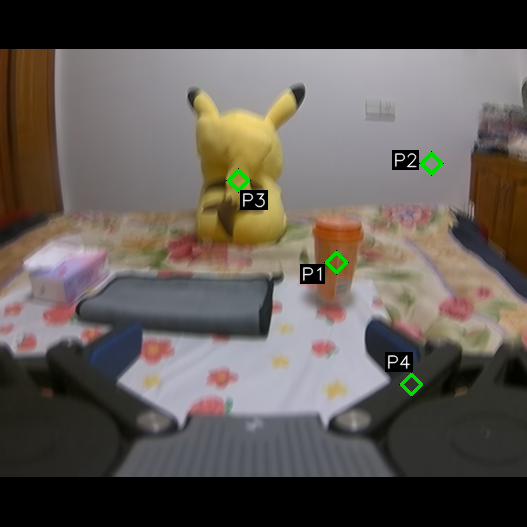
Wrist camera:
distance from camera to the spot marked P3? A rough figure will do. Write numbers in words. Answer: Seventy-nine centimetres.
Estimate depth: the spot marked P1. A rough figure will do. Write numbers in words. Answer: Fifty-one centimetres.
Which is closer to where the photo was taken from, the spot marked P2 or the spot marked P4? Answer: The spot marked P4.
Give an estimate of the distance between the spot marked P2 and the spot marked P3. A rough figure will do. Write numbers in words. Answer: One hundred forty-two centimetres.
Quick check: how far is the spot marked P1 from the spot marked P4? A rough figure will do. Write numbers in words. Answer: Forty-five centimetres.
